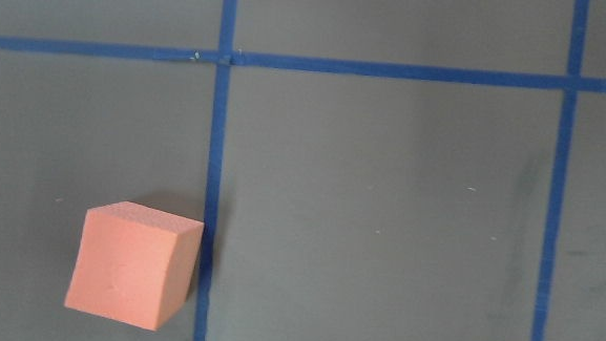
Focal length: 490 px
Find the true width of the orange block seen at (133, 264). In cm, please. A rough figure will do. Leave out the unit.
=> 8
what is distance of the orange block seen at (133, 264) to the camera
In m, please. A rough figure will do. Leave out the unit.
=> 0.29
